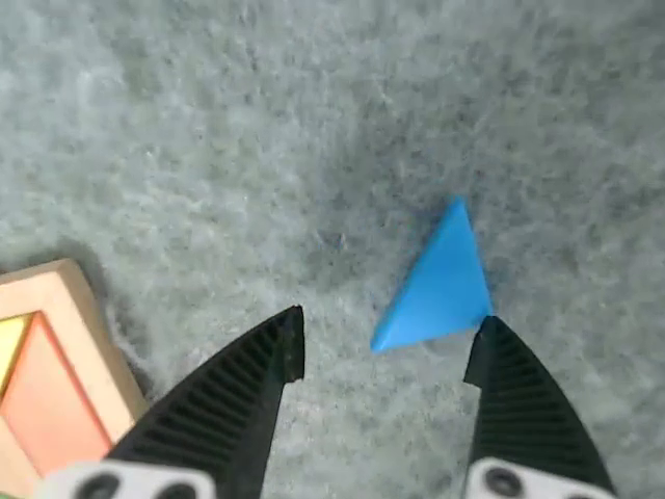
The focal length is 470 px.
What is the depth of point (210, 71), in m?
0.11
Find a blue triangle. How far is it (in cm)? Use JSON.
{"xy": [442, 281], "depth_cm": 12.3}
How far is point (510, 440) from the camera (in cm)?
8.3
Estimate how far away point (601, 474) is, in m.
0.08
